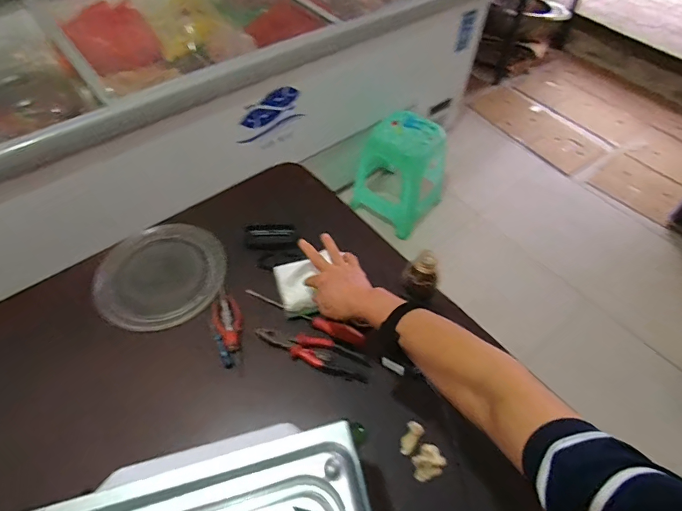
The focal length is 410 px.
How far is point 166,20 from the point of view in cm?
174.8

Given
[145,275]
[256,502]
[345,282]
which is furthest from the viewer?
[145,275]

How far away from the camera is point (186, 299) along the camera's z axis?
0.813m

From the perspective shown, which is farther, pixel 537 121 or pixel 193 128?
pixel 537 121

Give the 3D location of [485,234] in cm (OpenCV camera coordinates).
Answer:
(65.4, -9.9, 184.1)

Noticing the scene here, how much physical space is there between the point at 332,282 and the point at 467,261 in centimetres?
140.5

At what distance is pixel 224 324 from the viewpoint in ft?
2.457

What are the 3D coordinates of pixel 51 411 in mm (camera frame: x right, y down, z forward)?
(-548, 296, 800)

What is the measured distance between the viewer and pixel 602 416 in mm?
1753

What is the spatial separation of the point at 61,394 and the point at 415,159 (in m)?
1.335

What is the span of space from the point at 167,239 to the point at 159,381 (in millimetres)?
325

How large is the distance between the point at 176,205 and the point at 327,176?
60.8cm

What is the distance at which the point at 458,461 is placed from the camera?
0.663 metres

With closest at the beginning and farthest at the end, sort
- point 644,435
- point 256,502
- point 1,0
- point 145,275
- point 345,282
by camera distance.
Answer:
point 256,502 → point 345,282 → point 145,275 → point 1,0 → point 644,435

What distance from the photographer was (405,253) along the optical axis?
6.753 ft

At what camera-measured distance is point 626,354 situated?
1.698 meters

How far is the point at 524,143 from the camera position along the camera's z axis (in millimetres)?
2271

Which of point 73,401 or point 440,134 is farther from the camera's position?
point 440,134

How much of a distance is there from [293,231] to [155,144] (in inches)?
32.02

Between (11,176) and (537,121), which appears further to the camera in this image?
(537,121)

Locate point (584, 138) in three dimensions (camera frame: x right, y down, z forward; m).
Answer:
(1.398, -0.677, 2.302)

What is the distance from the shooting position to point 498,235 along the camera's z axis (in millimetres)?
1808

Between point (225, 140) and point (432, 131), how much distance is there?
80.5cm
